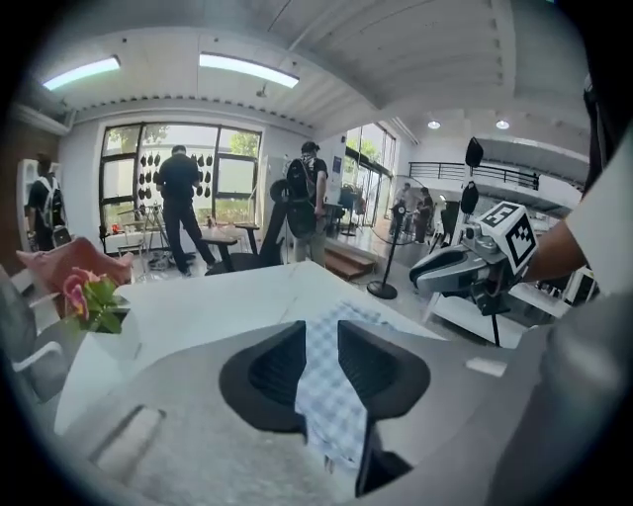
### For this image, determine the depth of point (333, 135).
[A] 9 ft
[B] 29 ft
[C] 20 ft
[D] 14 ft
[A]

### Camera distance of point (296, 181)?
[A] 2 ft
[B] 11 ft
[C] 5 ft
[C]

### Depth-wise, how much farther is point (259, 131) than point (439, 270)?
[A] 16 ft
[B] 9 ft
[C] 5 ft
[B]

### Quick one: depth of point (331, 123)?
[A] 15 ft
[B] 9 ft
[B]

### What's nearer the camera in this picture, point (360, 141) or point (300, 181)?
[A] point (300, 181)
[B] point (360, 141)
[A]

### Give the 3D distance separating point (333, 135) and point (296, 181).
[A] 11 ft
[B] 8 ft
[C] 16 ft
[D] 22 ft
[B]

